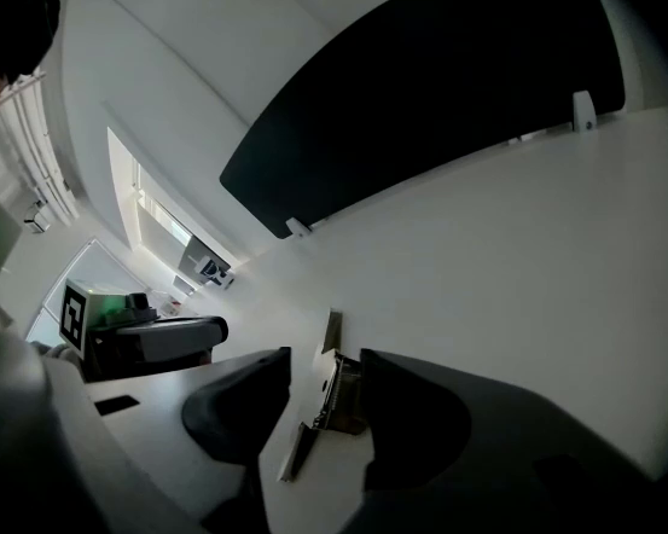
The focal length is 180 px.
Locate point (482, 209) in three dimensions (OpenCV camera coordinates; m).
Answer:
(0.181, -0.068, 0.184)

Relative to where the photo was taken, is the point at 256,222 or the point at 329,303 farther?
the point at 256,222

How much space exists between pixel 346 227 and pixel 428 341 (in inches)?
10.66

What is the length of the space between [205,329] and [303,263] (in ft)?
0.853

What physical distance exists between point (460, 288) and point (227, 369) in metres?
0.189

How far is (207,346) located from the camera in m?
0.138

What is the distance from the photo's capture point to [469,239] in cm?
17.6

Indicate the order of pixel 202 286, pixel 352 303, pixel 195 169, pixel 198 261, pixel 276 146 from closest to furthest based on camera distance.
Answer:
pixel 352 303 < pixel 276 146 < pixel 195 169 < pixel 198 261 < pixel 202 286

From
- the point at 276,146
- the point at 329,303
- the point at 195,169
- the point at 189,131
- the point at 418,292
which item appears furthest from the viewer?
the point at 195,169

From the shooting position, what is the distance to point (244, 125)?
0.379 metres

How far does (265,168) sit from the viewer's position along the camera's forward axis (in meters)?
0.345

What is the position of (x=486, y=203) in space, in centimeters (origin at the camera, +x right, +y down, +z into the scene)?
(18.9, -7.6, 18.4)

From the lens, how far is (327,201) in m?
0.375

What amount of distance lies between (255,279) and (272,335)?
0.278 m

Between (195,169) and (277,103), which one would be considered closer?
(277,103)

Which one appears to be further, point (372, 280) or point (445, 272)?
point (372, 280)

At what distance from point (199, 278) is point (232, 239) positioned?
673 mm

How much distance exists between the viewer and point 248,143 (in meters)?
0.303

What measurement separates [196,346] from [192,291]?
2.053 meters

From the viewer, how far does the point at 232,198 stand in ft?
1.902

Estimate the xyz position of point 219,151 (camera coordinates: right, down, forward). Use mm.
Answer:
(-357, -365, 449)

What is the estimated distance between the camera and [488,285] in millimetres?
138

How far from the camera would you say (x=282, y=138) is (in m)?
0.287
